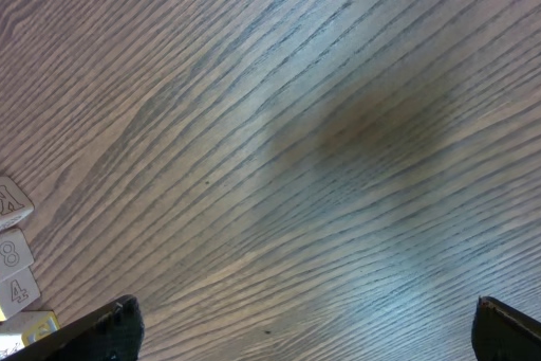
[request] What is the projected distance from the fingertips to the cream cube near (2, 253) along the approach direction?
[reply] 5.2 in
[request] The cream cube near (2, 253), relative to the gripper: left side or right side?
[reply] left
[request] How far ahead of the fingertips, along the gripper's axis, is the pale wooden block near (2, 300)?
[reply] 4.7 in
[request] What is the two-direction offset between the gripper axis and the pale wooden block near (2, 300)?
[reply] left by 8.7 in, down by 4.2 in
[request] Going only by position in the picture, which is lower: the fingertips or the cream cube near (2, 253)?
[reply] the fingertips
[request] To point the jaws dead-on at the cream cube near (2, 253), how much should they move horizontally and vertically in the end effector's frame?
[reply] left by 8.7 in, down by 2.9 in
